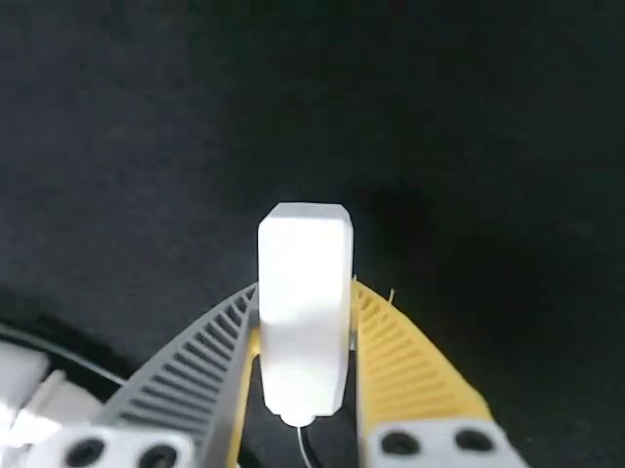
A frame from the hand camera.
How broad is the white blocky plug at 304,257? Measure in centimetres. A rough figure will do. 2 cm.
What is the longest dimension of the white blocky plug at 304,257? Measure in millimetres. 57 mm.
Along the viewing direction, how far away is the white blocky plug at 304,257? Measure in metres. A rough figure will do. 0.10 m.
